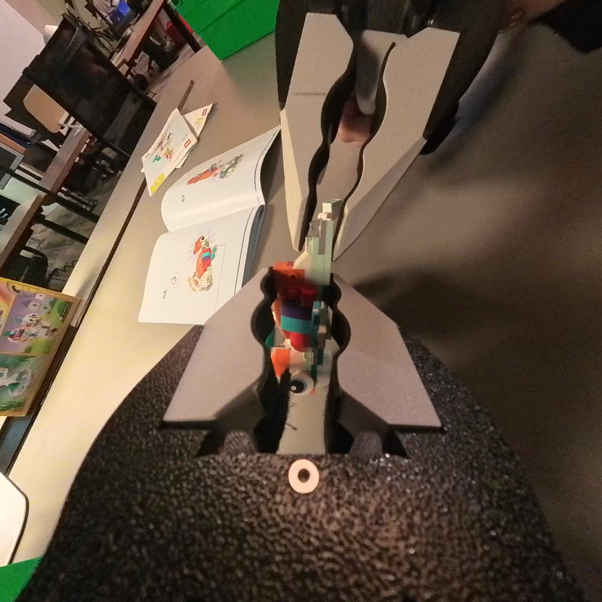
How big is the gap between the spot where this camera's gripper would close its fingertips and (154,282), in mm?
243

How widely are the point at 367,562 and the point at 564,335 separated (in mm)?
134

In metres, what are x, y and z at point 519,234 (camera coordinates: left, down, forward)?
(-0.118, -0.036, 0.137)

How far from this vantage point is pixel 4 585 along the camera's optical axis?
19.2 centimetres

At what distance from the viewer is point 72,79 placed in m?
1.45

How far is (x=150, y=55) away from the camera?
4.13 metres

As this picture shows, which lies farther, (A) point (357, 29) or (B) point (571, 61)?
(B) point (571, 61)

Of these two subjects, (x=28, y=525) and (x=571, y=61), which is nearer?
(x=571, y=61)

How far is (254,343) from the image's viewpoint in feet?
0.28

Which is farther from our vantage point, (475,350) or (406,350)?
(475,350)

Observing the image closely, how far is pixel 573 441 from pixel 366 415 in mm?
103

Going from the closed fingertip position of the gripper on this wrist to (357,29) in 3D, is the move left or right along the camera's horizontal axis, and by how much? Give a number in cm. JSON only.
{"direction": "right", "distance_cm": 2.7}

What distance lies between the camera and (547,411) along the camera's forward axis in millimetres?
108

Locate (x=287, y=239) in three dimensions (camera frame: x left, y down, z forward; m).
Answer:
(0.013, -0.056, 0.229)

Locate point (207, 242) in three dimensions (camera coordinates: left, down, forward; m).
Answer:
(0.101, -0.064, 0.274)

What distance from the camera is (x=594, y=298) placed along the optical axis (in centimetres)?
11.3

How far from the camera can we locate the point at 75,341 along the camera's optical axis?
39.4cm

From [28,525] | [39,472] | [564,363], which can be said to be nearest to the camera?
[564,363]

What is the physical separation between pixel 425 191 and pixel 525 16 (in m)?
0.11

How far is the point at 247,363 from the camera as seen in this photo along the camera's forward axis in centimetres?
7.9

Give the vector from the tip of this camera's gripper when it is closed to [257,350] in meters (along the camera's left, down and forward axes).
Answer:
(0.015, 0.031, -0.069)

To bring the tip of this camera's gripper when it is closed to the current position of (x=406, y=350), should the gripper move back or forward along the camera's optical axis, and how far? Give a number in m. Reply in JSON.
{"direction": "back", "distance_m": 0.068}

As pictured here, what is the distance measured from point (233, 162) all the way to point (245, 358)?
28.6 cm

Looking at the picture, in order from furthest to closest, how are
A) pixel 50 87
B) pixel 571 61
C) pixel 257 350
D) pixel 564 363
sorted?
pixel 50 87 > pixel 571 61 > pixel 564 363 > pixel 257 350

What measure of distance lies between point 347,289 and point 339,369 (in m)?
0.05

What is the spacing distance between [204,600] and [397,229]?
0.19m

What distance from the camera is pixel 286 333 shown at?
5.34 inches
